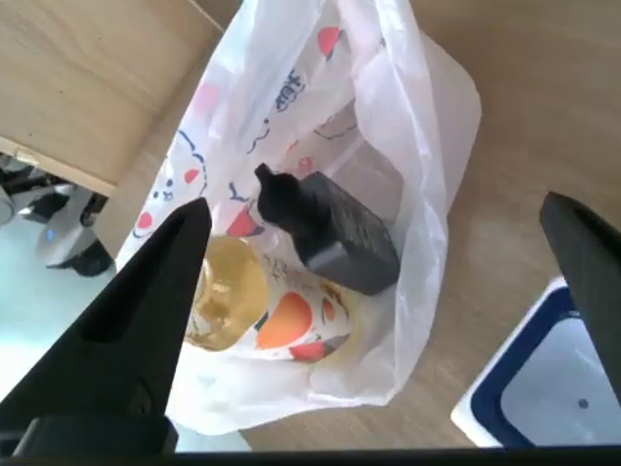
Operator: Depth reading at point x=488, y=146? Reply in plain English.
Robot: Seen from the camera, point x=488, y=146 lies at a depth of 33.2 cm.
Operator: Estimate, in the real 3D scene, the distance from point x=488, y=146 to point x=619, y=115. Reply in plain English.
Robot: In the real scene, point x=488, y=146 and point x=619, y=115 are separated by 9.1 cm, point to point.
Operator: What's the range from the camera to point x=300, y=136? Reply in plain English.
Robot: From the viewpoint of this photo, point x=300, y=136 is 36.9 cm away.
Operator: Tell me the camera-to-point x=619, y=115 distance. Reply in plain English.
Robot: Point x=619, y=115 sits 28.5 cm from the camera.
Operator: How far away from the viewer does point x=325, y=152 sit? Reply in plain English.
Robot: The z-distance from the camera to point x=325, y=152 is 40.3 cm.
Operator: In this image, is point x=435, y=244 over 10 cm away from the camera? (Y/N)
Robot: Y
